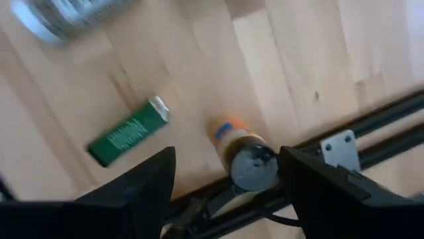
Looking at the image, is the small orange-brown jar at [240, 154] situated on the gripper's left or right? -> With the gripper as reference, the small orange-brown jar at [240, 154] sits to the right.
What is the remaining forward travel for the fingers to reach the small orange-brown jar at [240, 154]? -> In the pointing direction, the distance still to close between the jaws and the small orange-brown jar at [240, 154] is 0.065 meters.
